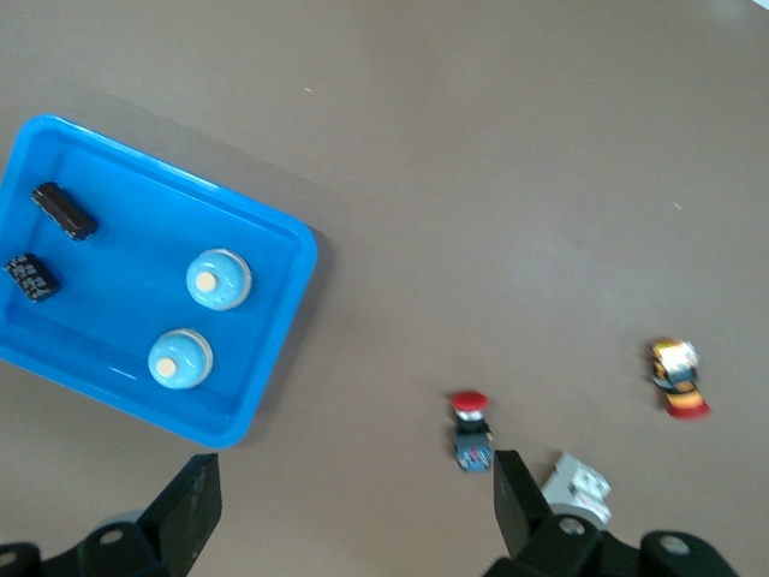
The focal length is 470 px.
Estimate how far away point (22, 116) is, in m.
0.50
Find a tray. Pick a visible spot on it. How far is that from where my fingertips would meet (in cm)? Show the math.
Where the fingertips would meet: pixel (356, 459), depth ≈ 16.4 cm
Tray: pixel (87, 339), depth ≈ 52.1 cm
Ahead = object depth - fingertip depth = 52.1 - 16.4 = 35.7 cm
Right of the fingertips ≈ -32.9 cm
Down from the fingertips ≈ -0.4 cm
Straight-line distance = √(ahead² + right² + down²) = √(35.7² + (-32.9)² + (-0.4)²) = 48.5 cm
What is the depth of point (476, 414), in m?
0.48
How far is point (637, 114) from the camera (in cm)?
47.0
